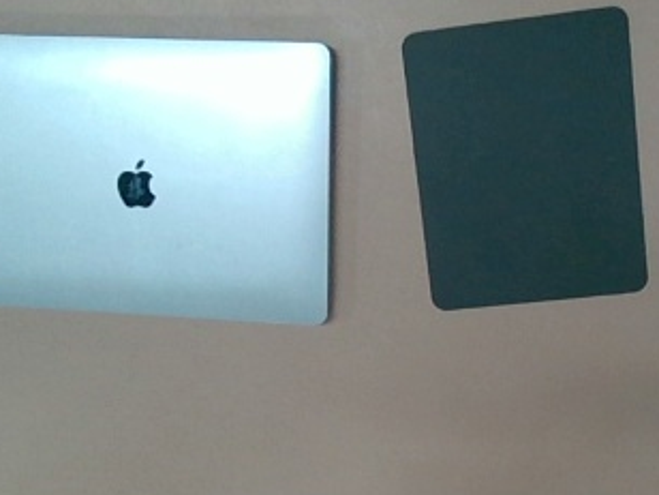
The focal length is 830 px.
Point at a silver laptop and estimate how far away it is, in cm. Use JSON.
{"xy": [138, 176], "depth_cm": 63.7}
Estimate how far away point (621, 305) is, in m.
0.631
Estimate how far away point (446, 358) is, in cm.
65.2
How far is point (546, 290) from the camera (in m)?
0.634
